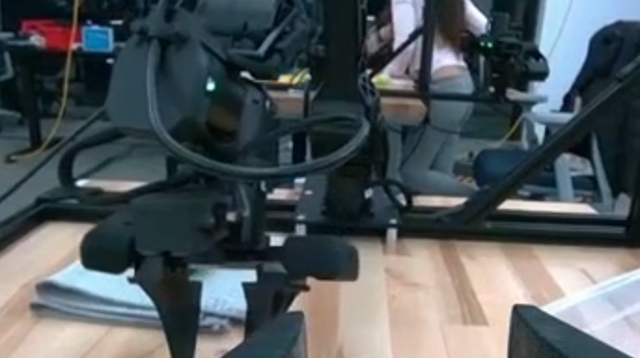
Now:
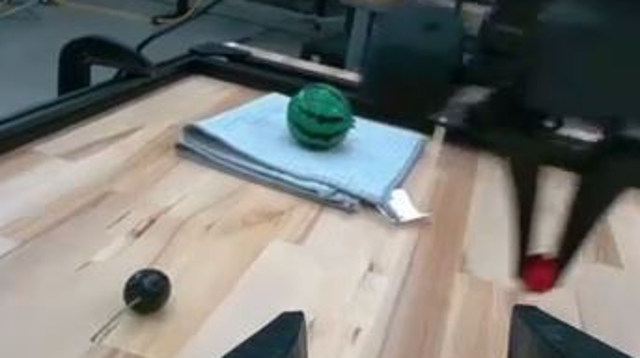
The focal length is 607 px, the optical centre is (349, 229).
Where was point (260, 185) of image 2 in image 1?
[125, 328]
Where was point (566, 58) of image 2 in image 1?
moved
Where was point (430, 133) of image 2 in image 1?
[292, 233]
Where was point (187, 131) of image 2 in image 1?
[41, 288]
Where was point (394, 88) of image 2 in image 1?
moved
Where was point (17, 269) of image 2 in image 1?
out of view
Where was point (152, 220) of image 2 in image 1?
out of view
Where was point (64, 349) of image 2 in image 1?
out of view
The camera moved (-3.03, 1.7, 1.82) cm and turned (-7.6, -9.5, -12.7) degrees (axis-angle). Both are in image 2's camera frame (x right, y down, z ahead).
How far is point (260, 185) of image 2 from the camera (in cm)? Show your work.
In image 1: (125, 328)
Lens distortion: small
Corrected for the turn = (125, 328) rotated by (7.6, 9.5, 12.7) degrees = (228, 206)
Disparity in x = 228 − 260 = -32 px
Pixels from centre = 228 − 349 = -121 px
Depth = (focal length × move right − pixels from centre × move ahead) ÷ disparity = (607 × (-3.03) − (-121) × 1.82) ÷ (-32) = (-1839.21 − (-220.22)) ÷ (-32) = -1618.99 ÷ (-32) = 50.6 cm
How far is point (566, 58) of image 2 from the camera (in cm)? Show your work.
In image 1: it moved, so can't triangulate
Estimated depth ≈ 20.6 cm
